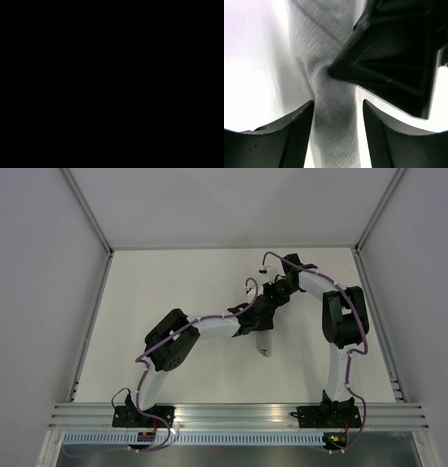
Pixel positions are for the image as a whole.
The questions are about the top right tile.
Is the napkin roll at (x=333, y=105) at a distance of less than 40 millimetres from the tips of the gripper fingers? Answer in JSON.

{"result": true}

